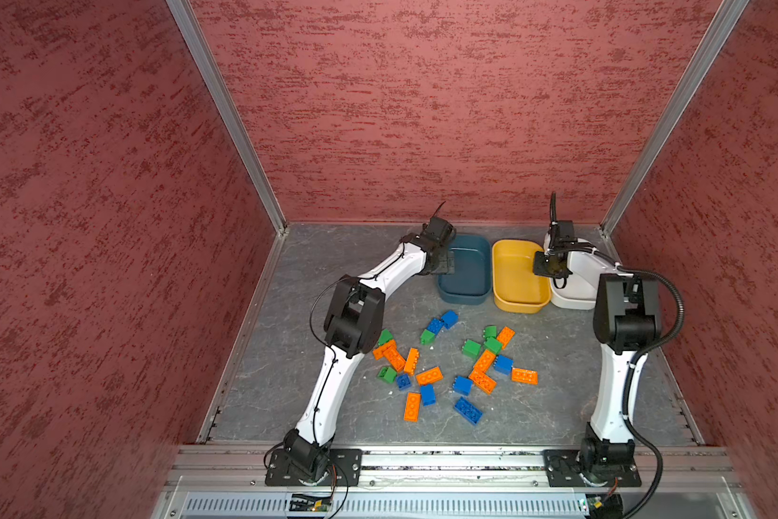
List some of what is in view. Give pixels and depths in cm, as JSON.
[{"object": "orange lego", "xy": [412, 403], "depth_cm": 84.3}, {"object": "orange lego", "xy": [425, 379], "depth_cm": 88.3}, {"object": "large blue lego", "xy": [463, 406], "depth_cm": 84.6}]
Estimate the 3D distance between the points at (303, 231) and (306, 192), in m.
0.15
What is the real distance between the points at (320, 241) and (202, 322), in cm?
44.2
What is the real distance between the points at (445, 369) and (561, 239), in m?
0.45
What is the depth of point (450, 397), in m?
0.86
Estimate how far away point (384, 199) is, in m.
1.19
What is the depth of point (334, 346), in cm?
63.6
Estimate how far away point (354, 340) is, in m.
0.62
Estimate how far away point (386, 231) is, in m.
1.22
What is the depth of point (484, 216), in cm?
125.1
